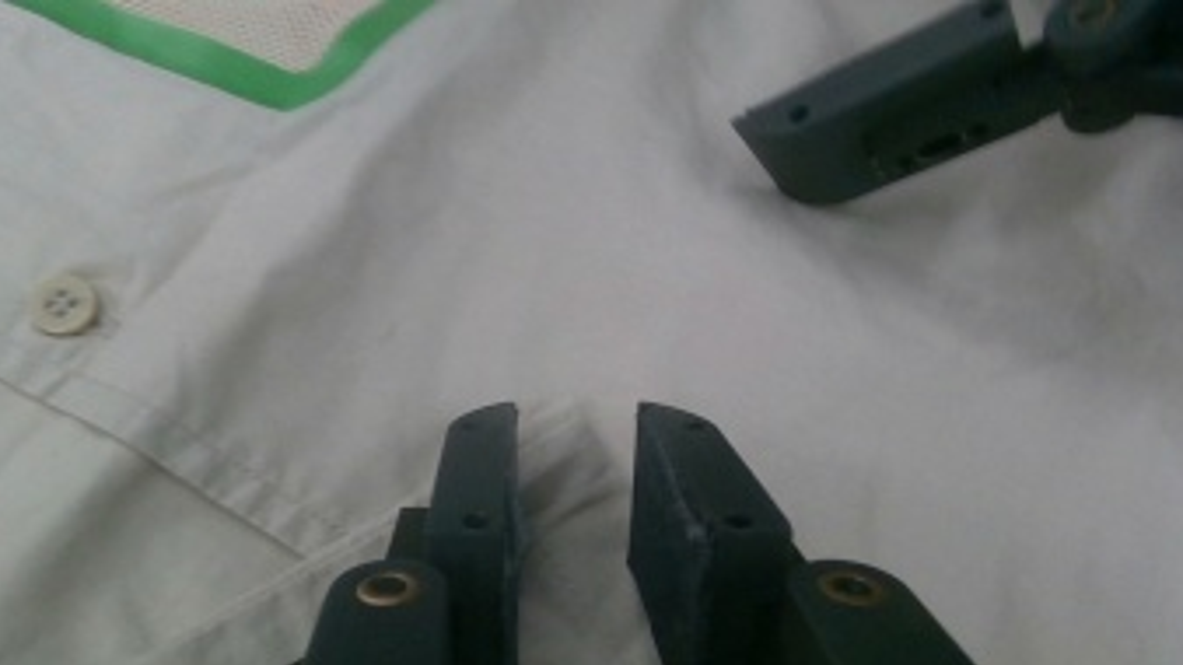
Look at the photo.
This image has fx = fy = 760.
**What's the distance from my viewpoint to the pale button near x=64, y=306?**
about 11.9 cm

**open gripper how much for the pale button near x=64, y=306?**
about 1.1 cm

